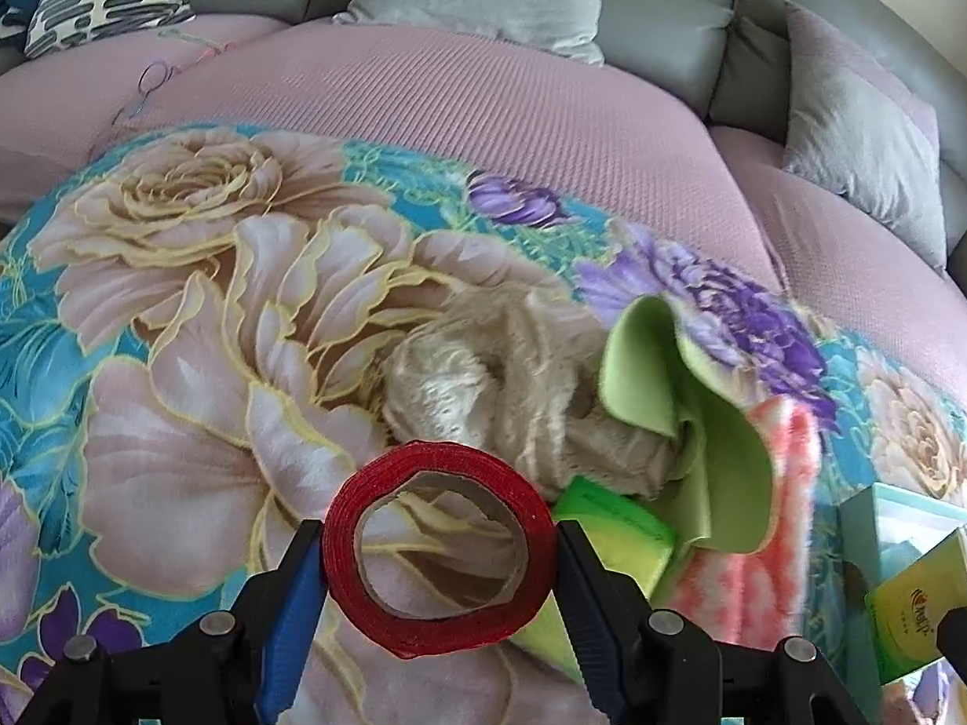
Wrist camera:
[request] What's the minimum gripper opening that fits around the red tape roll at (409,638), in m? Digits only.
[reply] 0.056
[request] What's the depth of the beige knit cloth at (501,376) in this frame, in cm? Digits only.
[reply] 18.4
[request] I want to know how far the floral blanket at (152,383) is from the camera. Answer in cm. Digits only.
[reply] 18.7
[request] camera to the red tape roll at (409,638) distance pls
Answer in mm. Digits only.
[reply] 103
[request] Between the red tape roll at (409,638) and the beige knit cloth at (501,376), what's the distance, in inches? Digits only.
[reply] 4.3
